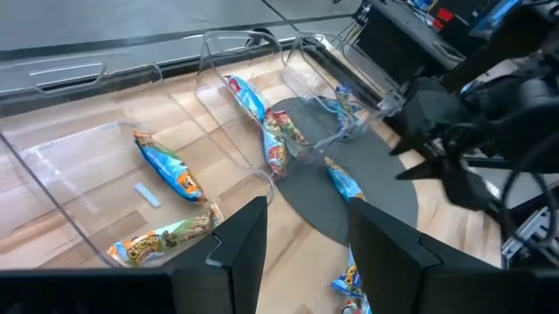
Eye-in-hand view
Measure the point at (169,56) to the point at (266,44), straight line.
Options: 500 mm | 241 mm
241 mm

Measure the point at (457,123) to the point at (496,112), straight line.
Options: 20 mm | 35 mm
35 mm

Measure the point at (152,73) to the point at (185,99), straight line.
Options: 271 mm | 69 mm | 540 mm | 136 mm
69 mm

